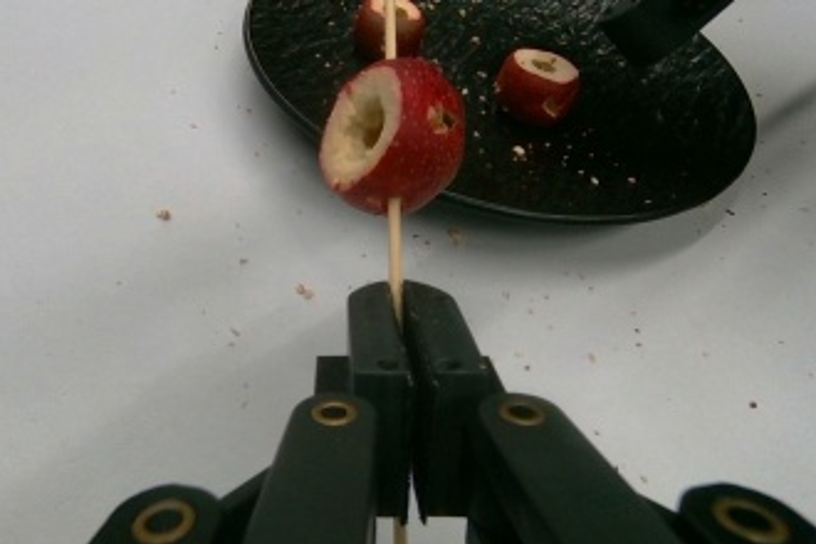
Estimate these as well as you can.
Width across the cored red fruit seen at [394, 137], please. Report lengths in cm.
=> Somewhere near 2.6 cm.
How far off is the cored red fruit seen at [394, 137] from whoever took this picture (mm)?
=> The cored red fruit seen at [394, 137] sits about 86 mm away.
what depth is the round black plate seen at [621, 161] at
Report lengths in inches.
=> 7.8 in or so.
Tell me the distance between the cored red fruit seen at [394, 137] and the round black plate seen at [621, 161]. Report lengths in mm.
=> Best guess: 150 mm.
